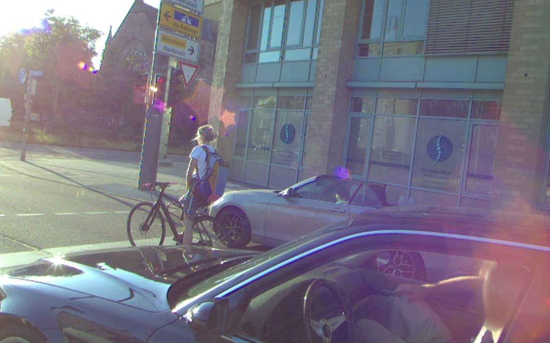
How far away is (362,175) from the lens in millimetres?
14541

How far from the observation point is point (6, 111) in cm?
3571

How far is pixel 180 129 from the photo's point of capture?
2988 inches

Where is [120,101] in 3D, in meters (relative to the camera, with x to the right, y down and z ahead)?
(-17.85, -7.79, 54.40)

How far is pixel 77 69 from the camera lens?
50.5 meters

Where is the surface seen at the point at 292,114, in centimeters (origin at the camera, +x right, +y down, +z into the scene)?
(62, -190, 1654)

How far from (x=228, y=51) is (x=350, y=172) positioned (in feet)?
23.0

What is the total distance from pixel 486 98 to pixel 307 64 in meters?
6.02

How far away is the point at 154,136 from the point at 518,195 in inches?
2541

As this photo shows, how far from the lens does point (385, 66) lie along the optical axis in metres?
14.1

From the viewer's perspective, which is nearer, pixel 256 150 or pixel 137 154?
pixel 256 150

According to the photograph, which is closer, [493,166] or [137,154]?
[493,166]

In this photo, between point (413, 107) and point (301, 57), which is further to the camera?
point (301, 57)

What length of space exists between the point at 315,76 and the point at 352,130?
241 cm

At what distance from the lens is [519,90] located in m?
11.1

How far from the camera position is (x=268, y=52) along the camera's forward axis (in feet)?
57.5

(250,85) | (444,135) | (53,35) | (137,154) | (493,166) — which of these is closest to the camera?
(493,166)

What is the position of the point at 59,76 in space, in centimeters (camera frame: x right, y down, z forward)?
(-2283, -966, 4963)

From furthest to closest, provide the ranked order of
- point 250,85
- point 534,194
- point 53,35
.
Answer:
point 53,35 → point 250,85 → point 534,194

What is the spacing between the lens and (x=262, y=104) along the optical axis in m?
19.1

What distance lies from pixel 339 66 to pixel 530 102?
5322 mm

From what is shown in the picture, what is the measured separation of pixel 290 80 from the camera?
16626 millimetres

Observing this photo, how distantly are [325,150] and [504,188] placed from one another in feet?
16.7
